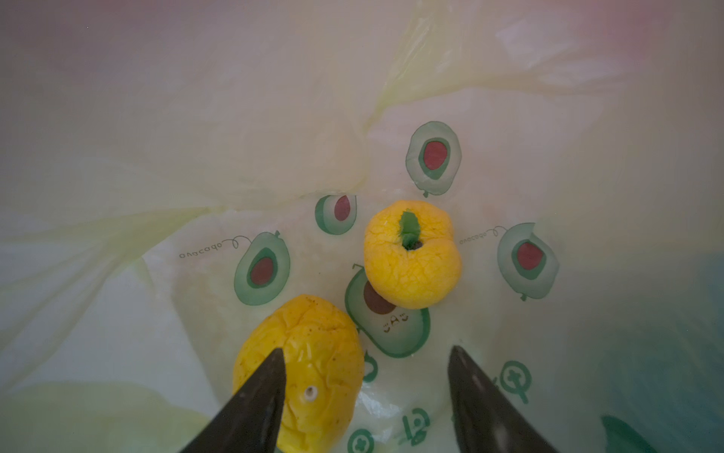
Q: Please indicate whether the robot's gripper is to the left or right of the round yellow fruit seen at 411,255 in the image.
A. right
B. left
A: B
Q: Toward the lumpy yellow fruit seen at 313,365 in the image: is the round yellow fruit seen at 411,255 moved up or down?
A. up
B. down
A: B
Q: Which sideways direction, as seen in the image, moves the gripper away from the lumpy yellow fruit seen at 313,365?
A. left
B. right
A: B
